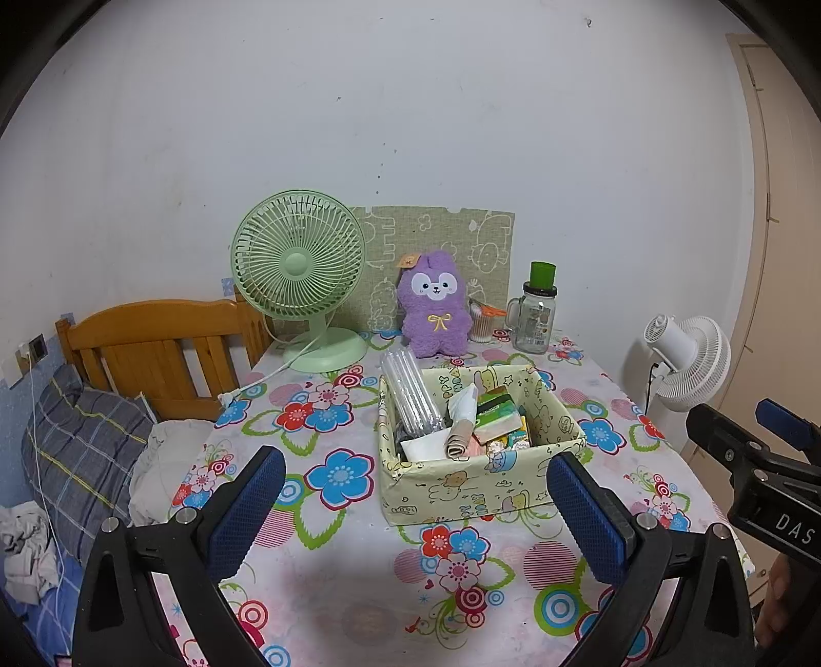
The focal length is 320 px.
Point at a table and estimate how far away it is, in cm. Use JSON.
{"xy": [338, 580], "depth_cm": 23.2}
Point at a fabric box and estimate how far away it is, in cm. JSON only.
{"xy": [461, 487], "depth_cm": 26.3}
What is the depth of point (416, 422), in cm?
33.1
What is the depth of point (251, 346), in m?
0.68
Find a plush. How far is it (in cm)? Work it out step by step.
Position in the image: (436, 312)
Edge pixels: (402, 309), (467, 300)
Apparent size = √((467 − 402)² + (309 − 300)²) = 66 px
Physical size ≈ 13.0 cm
Distance = focal length × physical size / apparent size = 320 × 13.0 / 66 = 63.0 cm
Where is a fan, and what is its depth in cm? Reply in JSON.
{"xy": [300, 272], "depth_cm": 43.5}
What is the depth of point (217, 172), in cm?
51.8
